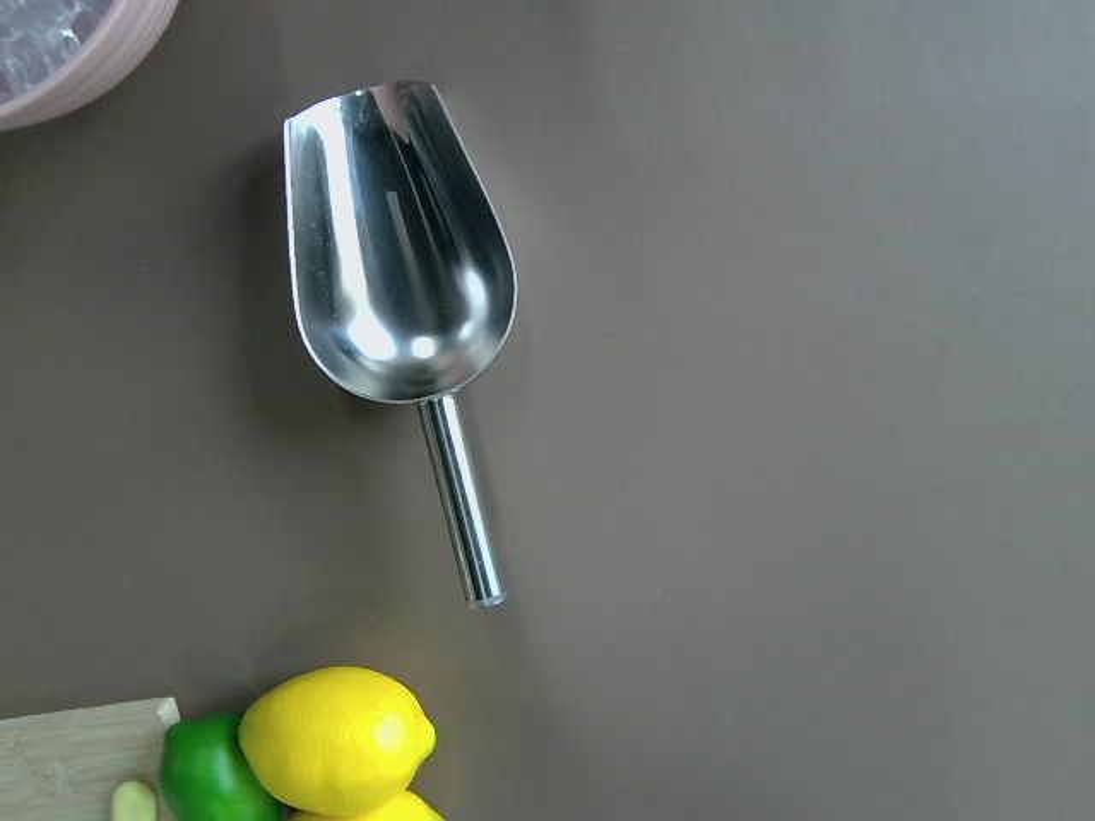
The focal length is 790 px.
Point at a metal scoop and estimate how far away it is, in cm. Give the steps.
Pixel: (404, 283)
Endpoints: (312, 354), (503, 339)
Span in pixels = sqrt((503 - 312)^2 + (354 - 339)^2) = 192 px
Actual span ≈ 8.3 cm
Distance from the camera = focal length * actual span / span in pixels = 790 * 8.3 / 192 = 34.2 cm
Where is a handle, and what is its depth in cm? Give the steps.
Pixel: (454, 471)
Endpoints: (435, 399), (489, 606)
Span in pixels = sqrt((489 - 435)^2 + (606 - 399)^2) = 214 px
Actual span ≈ 9.3 cm
Distance from the camera = focal length * actual span / span in pixels = 790 * 9.3 / 214 = 34.3 cm
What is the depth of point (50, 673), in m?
0.413
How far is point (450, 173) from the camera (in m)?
0.349
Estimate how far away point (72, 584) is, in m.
0.405
